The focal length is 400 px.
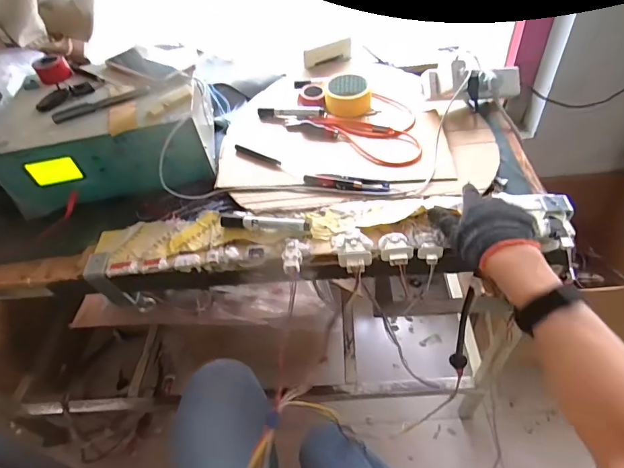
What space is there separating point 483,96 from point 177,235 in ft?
1.974

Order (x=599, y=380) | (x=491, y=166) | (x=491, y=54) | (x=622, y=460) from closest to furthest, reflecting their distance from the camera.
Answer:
(x=622, y=460) → (x=599, y=380) → (x=491, y=166) → (x=491, y=54)

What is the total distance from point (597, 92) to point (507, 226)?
936 mm

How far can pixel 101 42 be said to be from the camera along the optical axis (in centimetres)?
99.2

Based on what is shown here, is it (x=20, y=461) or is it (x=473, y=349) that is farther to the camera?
(x=473, y=349)

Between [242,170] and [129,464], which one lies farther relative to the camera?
[129,464]

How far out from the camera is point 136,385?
1047mm

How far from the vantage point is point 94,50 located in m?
0.975

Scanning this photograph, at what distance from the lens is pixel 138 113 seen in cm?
61.7

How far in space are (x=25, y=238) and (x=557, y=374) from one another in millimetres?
1006

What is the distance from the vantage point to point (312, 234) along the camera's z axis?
56.5 centimetres

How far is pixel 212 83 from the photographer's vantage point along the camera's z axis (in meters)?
0.850

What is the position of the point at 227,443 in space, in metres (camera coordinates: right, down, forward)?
(-0.106, 0.266, 0.514)

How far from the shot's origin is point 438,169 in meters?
0.632

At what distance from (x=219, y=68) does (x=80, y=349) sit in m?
1.071

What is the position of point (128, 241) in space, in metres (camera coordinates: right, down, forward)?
(-0.275, 0.011, 0.616)

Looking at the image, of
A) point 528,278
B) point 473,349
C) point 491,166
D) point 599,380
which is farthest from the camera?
point 473,349

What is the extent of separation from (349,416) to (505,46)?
1.154 m

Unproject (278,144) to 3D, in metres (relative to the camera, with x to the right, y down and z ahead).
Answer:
(-0.058, -0.159, 0.713)

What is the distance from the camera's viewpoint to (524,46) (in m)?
1.068

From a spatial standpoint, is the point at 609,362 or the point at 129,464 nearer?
the point at 609,362

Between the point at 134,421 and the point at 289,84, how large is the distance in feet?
3.397

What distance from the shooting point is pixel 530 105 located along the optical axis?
1.149 meters
